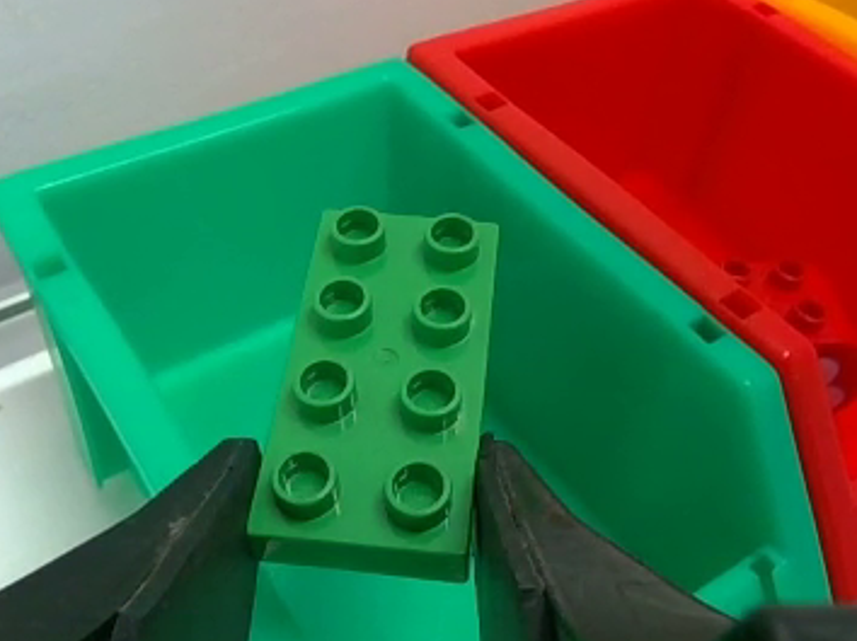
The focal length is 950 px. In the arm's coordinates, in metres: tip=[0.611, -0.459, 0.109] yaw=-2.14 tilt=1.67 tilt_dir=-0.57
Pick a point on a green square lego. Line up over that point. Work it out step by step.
Green square lego: at (378, 417)
Spot straight below the gripper: (361, 460)
Error right in the image ~ 0.003 m
Error up in the image ~ -0.001 m
Image right, in the arm's axes = (cos(yaw), sin(yaw)) = (cos(-2.14), sin(-2.14)) = (-0.539, -0.842)
Image up, in the arm's axes = (-sin(yaw), cos(yaw)) = (0.842, -0.539)
Move = error right * image right + error up * image up = 0.003 * (-0.539, -0.842) + (-0.001) * (0.842, -0.539) = (-0.002, -0.002) m
New position = tip + move = (0.611, -0.459) + (-0.002, -0.002) = (0.609, -0.461) m
Length of the move = sqrt((-0.002)**2 + (-0.002)**2) = 0.003 m
Lined up already (within 0.02 m)? 0.003 < 0.02, so yes
